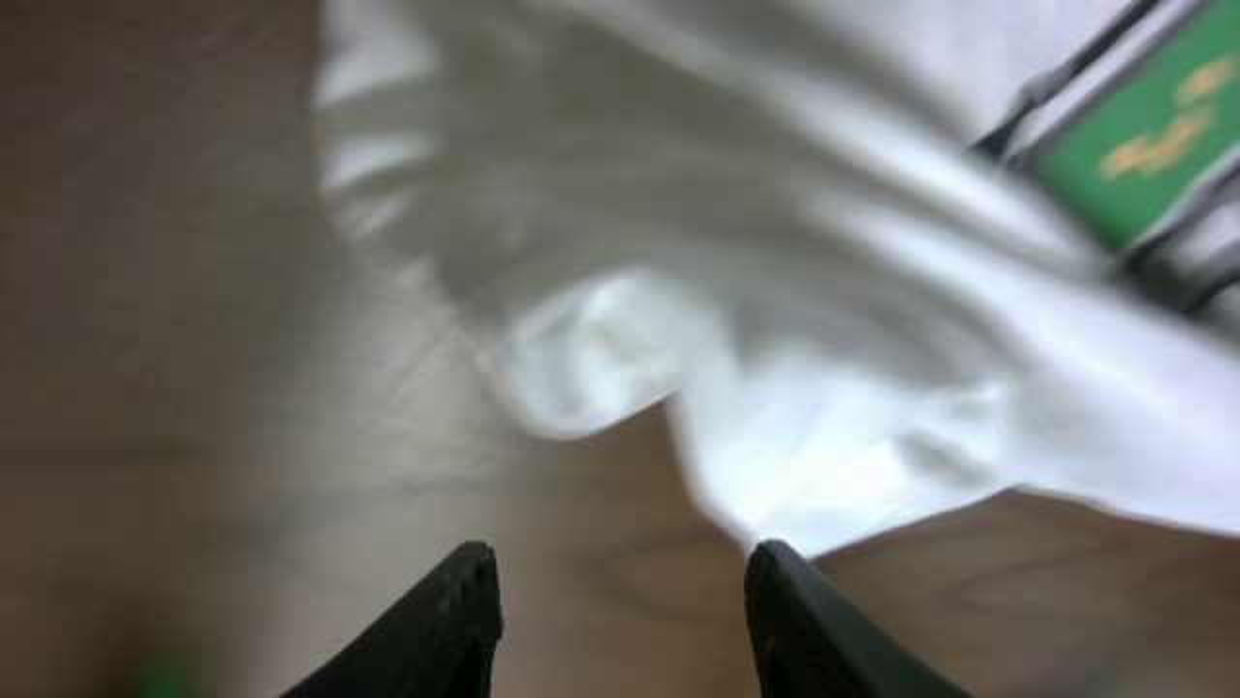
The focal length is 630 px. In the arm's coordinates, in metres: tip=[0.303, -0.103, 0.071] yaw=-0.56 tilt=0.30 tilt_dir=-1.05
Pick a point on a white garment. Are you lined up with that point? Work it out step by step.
White garment: at (669, 177)
Spot straight below the gripper: (537, 303)
Error right in the picture ~ 0.034 m
Error up in the picture ~ 0.031 m
Picture right, in the arm's axes = (cos(yaw), sin(yaw)) = (cos(-0.56), sin(-0.56)) = (0.847, -0.531)
Picture up, in the arm's axes = (-sin(yaw), cos(yaw)) = (0.531, 0.847)
Move = error right * picture right + error up * picture up = 0.034 * (0.847, -0.531) + 0.031 * (0.531, 0.847) = (0.045, 0.008) m
Target = tip + move = (0.303, -0.103) + (0.045, 0.008) = (0.348, -0.095) m
Distance to move = sqrt(0.045**2 + 0.008**2) = 0.046 m
Lined up (within 0.02 m)? 0.046 >= 0.02, so no
